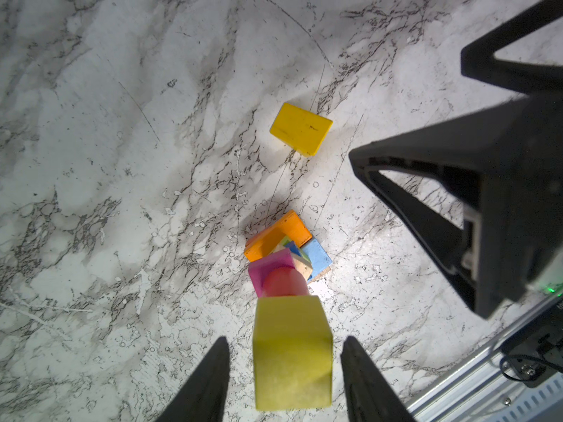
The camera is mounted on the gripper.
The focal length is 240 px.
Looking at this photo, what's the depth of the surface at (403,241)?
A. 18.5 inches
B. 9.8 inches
B.

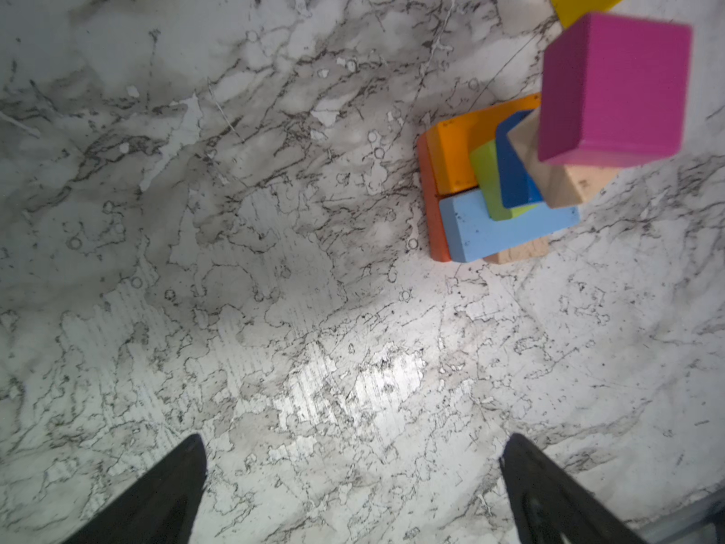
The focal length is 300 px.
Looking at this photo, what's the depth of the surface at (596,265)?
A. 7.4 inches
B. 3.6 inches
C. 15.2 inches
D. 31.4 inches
A.

